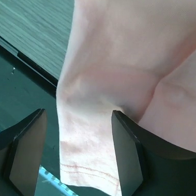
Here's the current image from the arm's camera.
Question: Please report the distance between the lens and the shirt at column 132, row 33.
a. 44 cm
b. 13 cm
c. 24 cm
d. 82 cm
Answer: b. 13 cm

Question: Please report the distance between the lens and pixel column 91, row 109.
a. 17 cm
b. 12 cm
Answer: a. 17 cm

Question: Please report the distance between the lens and pixel column 105, row 16.
a. 27 cm
b. 58 cm
c. 13 cm
d. 6 cm
Answer: c. 13 cm

Question: Please report the distance between the lens and pixel column 16, row 108.
a. 11 cm
b. 21 cm
c. 43 cm
Answer: b. 21 cm

Question: Please report the distance between the lens and pixel column 3, row 141.
a. 5 cm
b. 8 cm
Answer: b. 8 cm

Question: Please report the distance between the lens and pixel column 133, row 159.
a. 9 cm
b. 6 cm
Answer: a. 9 cm

Question: What's the camera's distance to pixel column 87, row 88?
a. 26 cm
b. 16 cm
Answer: b. 16 cm

